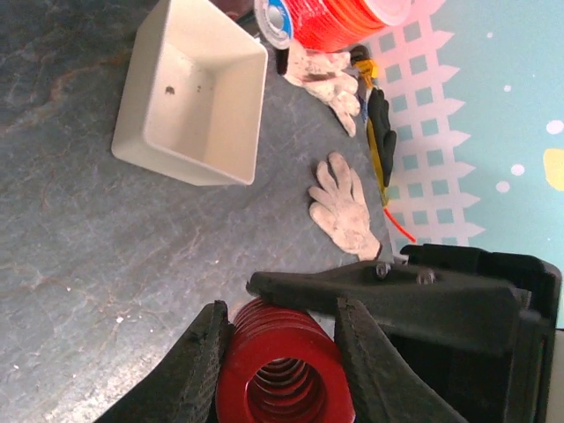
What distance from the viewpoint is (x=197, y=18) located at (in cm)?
30.0

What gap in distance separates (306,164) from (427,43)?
0.36 metres

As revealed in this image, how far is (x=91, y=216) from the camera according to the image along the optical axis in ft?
0.89

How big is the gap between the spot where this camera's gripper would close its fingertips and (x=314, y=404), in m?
0.01

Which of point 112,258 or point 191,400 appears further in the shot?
point 112,258

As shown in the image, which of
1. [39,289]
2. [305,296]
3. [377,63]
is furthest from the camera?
[377,63]

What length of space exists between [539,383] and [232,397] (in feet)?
0.36

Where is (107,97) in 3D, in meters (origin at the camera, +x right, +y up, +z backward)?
(-0.167, 0.107, -0.288)

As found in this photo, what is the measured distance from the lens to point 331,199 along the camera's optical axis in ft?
1.77

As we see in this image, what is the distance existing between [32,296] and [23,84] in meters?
0.15

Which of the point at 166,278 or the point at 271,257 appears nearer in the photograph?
the point at 166,278

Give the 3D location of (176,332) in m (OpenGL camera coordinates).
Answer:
(-0.119, -0.104, -0.327)

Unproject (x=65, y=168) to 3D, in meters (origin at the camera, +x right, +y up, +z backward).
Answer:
(-0.183, 0.042, -0.260)

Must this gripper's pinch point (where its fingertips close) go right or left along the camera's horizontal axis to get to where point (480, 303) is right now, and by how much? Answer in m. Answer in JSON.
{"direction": "right", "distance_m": 0.059}

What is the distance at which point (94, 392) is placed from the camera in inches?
10.47

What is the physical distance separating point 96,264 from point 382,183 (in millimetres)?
554

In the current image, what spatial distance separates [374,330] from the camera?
8.0 cm

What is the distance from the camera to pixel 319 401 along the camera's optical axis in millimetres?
87

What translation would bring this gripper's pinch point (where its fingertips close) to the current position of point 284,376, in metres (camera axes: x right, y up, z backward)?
(-0.006, -0.010, -0.002)

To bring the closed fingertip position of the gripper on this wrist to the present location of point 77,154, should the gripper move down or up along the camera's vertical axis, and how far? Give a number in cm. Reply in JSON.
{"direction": "up", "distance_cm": 8.7}

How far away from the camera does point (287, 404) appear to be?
9.0 cm

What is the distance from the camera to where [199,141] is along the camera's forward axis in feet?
1.17

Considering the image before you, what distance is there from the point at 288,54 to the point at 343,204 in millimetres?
236

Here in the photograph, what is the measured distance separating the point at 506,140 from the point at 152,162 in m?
0.59

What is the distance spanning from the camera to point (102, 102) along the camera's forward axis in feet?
0.94

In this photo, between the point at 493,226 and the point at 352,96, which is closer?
the point at 352,96

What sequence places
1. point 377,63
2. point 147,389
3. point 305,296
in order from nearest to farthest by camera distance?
1. point 147,389
2. point 305,296
3. point 377,63
